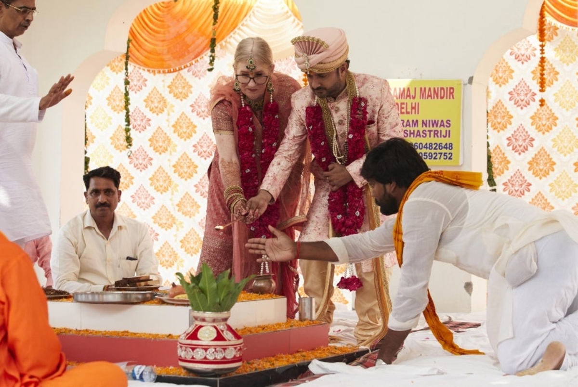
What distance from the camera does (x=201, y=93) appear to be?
9.38 metres

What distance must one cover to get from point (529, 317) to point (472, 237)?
43 cm

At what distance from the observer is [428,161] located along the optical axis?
20.8 ft

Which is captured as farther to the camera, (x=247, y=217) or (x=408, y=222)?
(x=247, y=217)

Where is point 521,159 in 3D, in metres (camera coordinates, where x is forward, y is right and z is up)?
(8.52, 2.49, 0.36)

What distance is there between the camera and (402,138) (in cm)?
405

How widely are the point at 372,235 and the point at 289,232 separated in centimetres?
107

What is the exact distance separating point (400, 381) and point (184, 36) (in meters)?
6.59

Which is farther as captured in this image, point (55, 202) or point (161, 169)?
point (161, 169)

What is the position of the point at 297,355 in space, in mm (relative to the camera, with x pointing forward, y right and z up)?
(3791, 40, -772)

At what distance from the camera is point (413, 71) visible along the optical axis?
20.8ft

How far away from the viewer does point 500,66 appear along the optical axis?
8562mm

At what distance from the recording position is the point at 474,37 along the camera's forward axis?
627 cm

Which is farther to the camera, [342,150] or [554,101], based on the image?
[554,101]

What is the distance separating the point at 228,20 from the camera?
883 centimetres

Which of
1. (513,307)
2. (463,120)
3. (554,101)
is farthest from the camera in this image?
(554,101)

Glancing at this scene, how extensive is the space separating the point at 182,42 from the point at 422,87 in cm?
364

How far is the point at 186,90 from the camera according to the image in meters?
9.43

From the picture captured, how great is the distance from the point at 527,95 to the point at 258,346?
19.3 feet

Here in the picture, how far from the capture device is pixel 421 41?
6.34 metres

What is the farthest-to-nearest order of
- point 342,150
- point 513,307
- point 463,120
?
point 463,120 > point 342,150 > point 513,307

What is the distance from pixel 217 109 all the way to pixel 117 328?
1664 millimetres

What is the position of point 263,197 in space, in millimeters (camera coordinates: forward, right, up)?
(4602, -149, -24)
